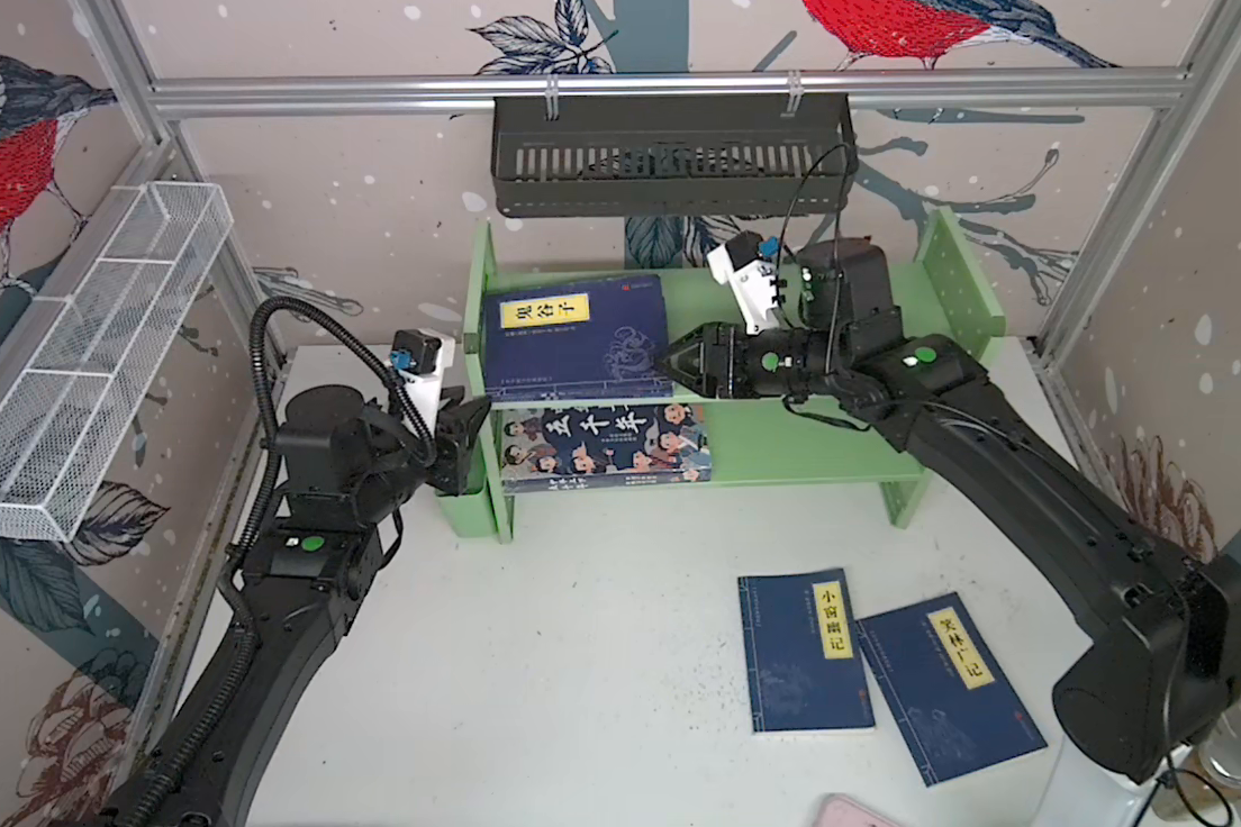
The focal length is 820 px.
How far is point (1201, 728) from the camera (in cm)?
50.1
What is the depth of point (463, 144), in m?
1.01
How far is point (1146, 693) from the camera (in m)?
0.46
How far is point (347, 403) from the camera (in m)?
0.61
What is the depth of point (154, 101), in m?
0.93
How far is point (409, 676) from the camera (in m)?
0.90
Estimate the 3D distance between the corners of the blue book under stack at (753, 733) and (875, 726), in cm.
12.7
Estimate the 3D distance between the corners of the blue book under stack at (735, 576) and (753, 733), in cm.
17.9
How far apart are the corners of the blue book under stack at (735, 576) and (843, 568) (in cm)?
12.6
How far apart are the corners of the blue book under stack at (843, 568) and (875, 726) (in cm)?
17.8
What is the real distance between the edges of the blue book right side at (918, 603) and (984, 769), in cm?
18.1
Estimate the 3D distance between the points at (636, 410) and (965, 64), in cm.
55.1
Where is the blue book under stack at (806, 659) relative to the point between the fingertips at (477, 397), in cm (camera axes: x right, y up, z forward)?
34.7, -28.9, 11.8
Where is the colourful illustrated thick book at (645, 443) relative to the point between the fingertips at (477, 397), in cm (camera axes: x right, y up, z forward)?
16.8, -4.9, 13.3
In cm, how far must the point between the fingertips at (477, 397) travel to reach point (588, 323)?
13.7
